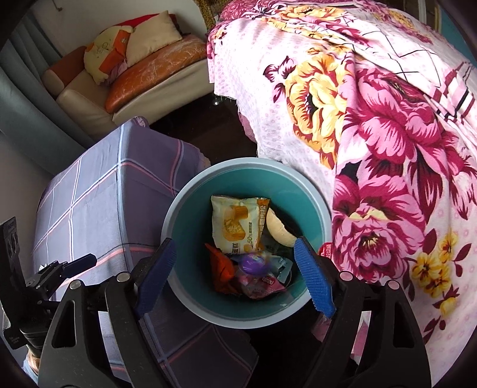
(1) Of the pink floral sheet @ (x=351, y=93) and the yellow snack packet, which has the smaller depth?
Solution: pink floral sheet
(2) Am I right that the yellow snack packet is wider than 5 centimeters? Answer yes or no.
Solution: yes
